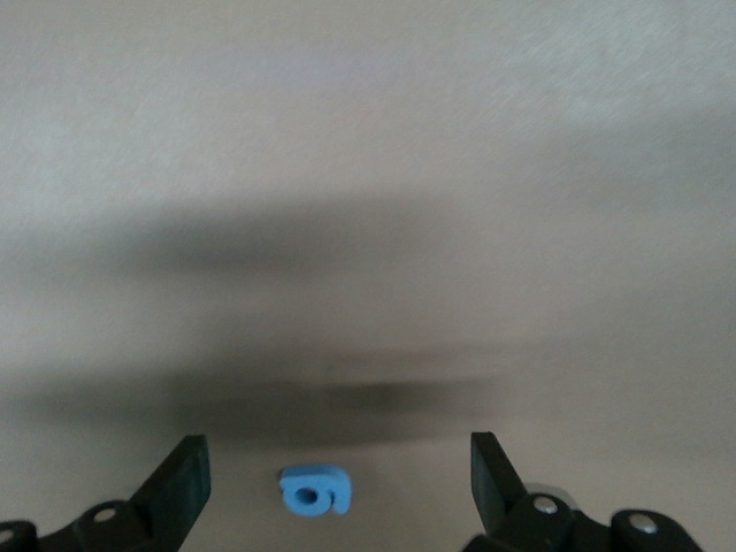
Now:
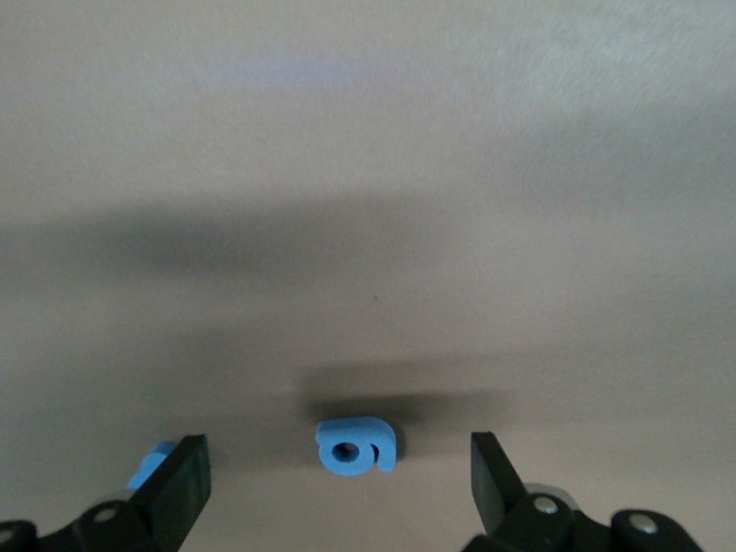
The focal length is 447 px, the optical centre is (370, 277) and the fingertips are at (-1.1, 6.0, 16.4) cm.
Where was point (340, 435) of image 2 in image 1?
[302, 481]
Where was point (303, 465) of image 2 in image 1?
[267, 506]
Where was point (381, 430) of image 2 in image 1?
[338, 477]
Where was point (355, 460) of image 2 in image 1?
[315, 503]
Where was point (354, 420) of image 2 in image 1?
[316, 467]
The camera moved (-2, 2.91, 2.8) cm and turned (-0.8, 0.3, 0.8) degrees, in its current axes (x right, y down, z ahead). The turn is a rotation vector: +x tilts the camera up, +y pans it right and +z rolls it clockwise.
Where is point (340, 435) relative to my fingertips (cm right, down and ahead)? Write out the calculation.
Same point in image 1: (302, 481)
Lens distortion: small
Corrected for the turn = (302, 481) rotated by (0.8, -0.3, -0.8) degrees = (303, 475)
Shift in y = 475 - 435 = 40 px
Pixels from centre = 475 - 277 = 198 px
Depth = (focal length * move down - pixels from centre * move ahead) / shift = (447 * 2.91 - 198 * 2.8) / 40 = (1300.77 - 554.4) / 40 = 746.37 / 40 = 18.7 cm
Right of the camera = (x - centre x) * depth / focal length = (340 - 370) * 18.7 / 447 = -1.3 cm
Down from the camera = (y - centre y) * depth / focal length = (435 - 277) * 18.7 / 447 = 6.6 cm
From the fingertips = (right, down, depth) - fingertips = (-1.3, 6.6, 18.7) - (-1.1, 6.0, 16.4) = (-0.2, 0.6, 2.3) cm
If I closed now, would that point be between the fingertips? no
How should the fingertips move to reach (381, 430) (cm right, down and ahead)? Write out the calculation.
Same point in image 1: (338, 477)
Lens distortion: small
Corrected for the turn = (338, 477) rotated by (0.8, -0.3, -0.8) degrees = (339, 470)
Shift in x = 339 - 381 = -42 px
Pixels from centre = 339 - 370 = -31 px
Depth = (focal length * move right - pixels from centre * move ahead) / shift = (447 * (-2) - (-31) * 2.8) / (-42) = (-894 - (-86.8)) / (-42) = -807.2 / (-42) = 19.2 cm
Right of the camera = (x - centre x) * depth / focal length = (381 - 370) * 19.2 / 447 = 0.5 cm
Down from the camera = (y - centre y) * depth / focal length = (430 - 277) * 19.2 / 447 = 6.6 cm
From the fingertips = (right, down, depth) - fingertips = (0.5, 6.6, 19.2) - (-1.1, 6.0, 16.4) = (1.6, 0.6, 2.8) cm
If I closed now, would that point be between the fingertips? no
